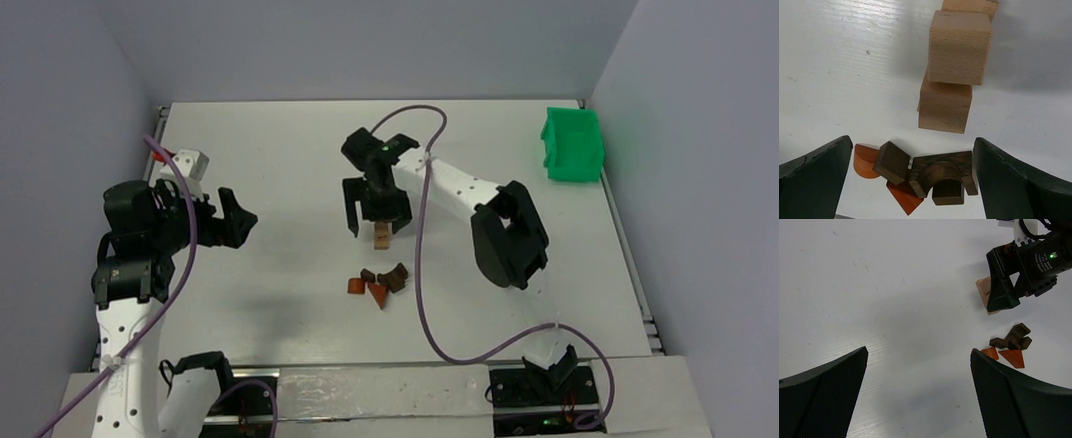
> The arch near column 942, row 175: how far in front of the fingers, along the direction the hand points?
2.4 centimetres
> Is the closest approach of the TCP's axis to the arch near column 942, row 175 within 4 centimetres?
no
